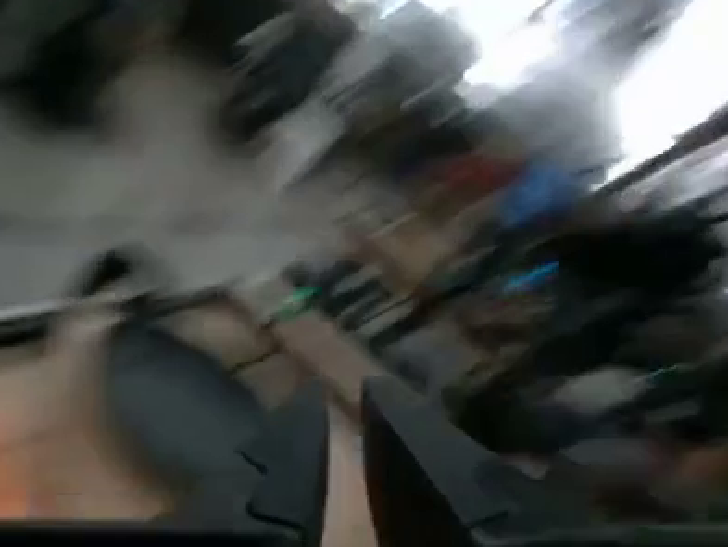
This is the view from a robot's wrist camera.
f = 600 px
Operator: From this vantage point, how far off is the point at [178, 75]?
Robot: Around 4.92 m.
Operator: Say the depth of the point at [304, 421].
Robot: Around 0.08 m.
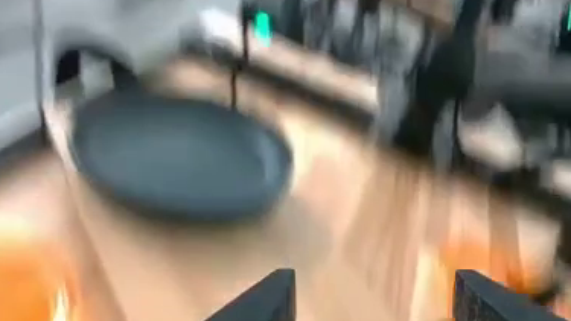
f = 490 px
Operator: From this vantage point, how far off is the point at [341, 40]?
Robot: Around 2.86 m.
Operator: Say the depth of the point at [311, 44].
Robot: Around 2.65 m.
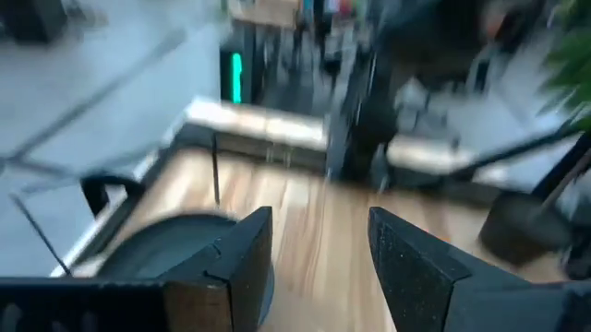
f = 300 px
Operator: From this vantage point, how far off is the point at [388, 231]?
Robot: Around 0.09 m.
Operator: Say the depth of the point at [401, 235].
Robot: Around 0.08 m.
